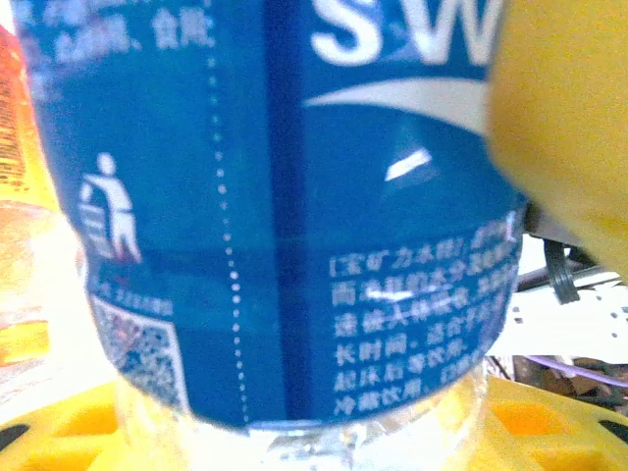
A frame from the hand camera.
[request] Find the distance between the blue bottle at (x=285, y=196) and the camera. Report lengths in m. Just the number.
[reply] 0.058
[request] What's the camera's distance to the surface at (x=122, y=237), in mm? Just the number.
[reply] 64
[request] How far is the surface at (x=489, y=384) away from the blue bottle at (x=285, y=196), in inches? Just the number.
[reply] 2.2
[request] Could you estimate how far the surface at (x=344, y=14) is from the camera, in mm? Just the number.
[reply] 53
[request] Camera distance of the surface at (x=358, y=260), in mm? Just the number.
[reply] 62
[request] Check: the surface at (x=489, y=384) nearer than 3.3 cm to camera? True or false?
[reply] false
